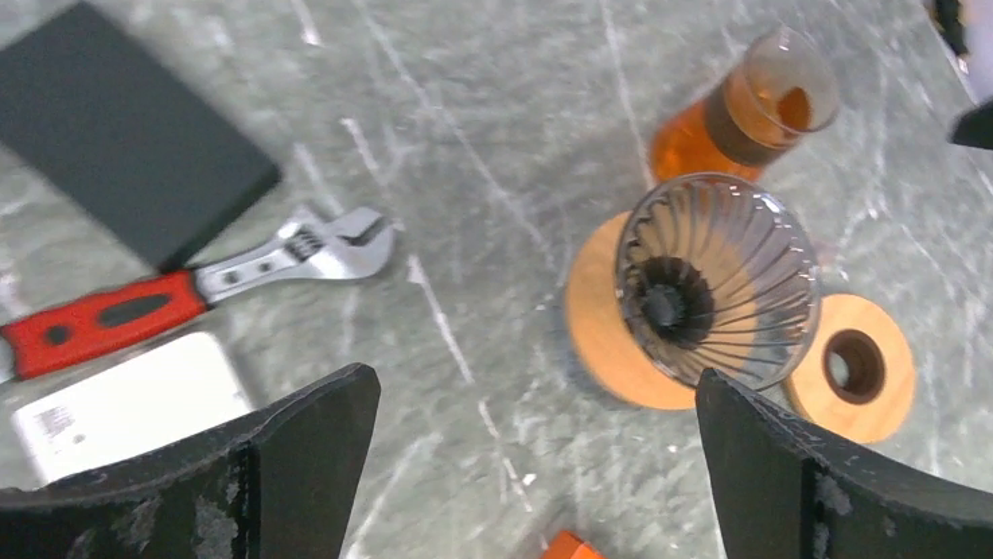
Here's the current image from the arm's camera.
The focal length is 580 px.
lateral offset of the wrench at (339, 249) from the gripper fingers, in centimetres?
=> Left by 14.1 cm.
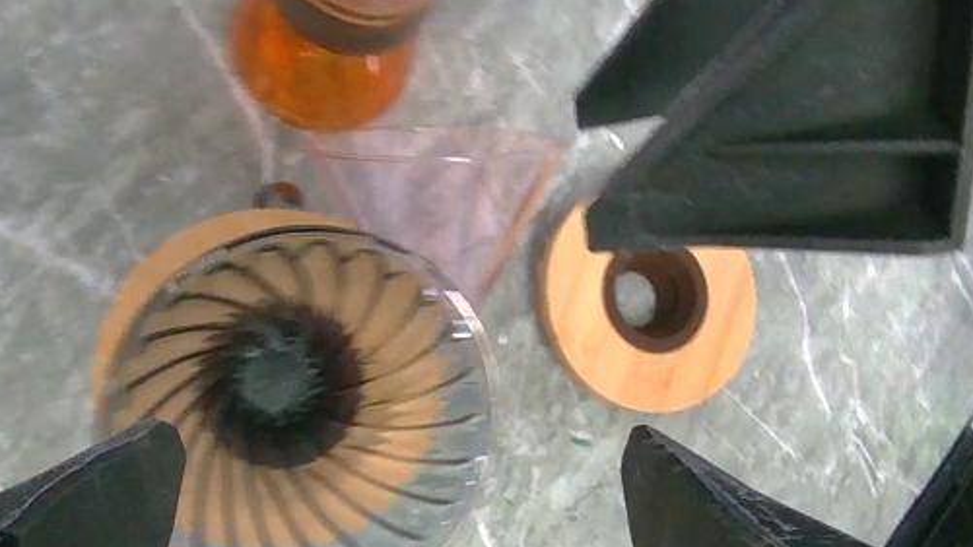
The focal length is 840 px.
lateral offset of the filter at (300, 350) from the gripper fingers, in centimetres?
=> Left by 4.1 cm.
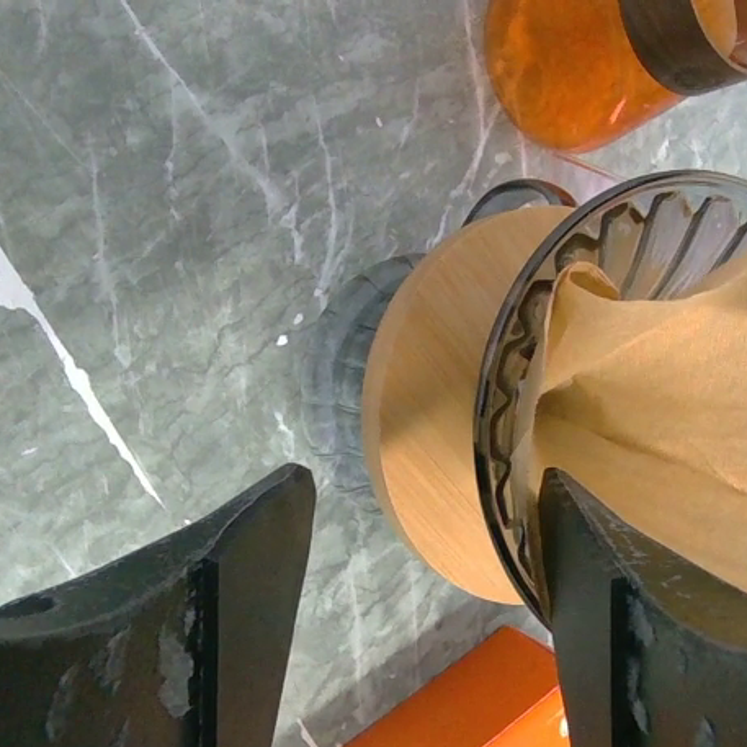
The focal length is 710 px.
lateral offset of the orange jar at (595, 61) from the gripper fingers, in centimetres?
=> Right by 5.9 cm.
